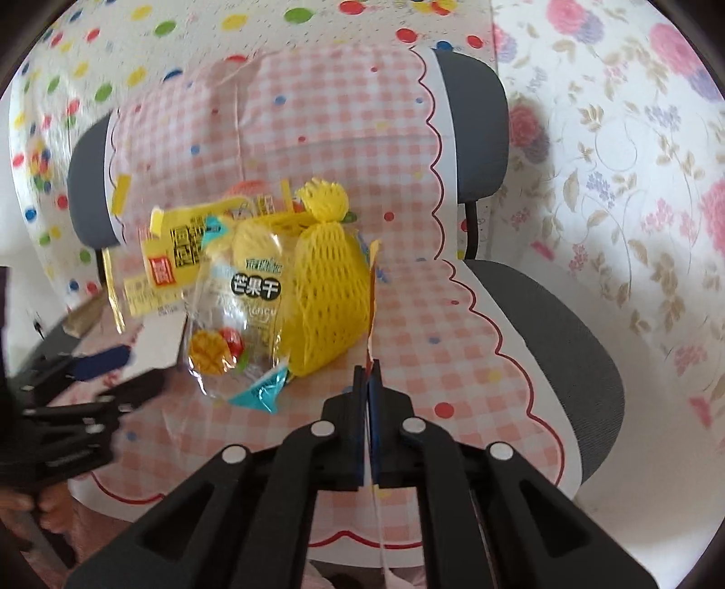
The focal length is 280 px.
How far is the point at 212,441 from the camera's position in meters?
0.165

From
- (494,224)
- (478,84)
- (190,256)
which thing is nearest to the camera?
(190,256)

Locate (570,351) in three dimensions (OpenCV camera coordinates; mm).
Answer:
(212, 46, 223)

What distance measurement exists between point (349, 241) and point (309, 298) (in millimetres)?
71

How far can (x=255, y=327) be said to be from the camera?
19.5 centimetres

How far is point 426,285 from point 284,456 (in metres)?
0.306

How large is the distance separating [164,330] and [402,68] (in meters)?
0.473

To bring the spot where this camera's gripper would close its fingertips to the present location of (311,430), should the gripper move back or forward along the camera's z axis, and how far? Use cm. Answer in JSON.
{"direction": "back", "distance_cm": 5.4}

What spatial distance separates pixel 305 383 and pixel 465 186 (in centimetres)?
34.9

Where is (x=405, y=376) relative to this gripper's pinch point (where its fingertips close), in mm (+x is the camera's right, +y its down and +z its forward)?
(35, 22, 95)

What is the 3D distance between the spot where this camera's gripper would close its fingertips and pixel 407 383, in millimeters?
99

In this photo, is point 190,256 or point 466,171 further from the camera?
point 466,171

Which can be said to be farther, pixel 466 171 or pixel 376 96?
pixel 466 171

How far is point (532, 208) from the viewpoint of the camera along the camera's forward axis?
517 millimetres

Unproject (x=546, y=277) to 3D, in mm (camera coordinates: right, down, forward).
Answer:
(413, -63, 523)

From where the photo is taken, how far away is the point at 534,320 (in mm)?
267

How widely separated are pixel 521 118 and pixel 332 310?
620 millimetres

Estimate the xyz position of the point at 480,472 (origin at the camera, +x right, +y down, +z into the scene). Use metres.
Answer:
(0.033, 0.046, 0.062)

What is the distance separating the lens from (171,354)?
0.715ft

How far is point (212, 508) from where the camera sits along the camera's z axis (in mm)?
44

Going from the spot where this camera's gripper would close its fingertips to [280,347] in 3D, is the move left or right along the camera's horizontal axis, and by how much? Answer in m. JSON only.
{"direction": "left", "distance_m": 0.060}

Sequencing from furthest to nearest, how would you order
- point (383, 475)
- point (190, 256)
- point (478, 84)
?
point (478, 84) → point (190, 256) → point (383, 475)

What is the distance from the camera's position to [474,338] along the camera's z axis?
0.840ft

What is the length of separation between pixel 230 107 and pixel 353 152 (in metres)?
0.193

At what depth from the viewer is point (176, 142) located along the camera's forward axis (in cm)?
28.5

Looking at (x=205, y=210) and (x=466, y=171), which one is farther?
(x=466, y=171)

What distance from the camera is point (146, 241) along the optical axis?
0.641 ft
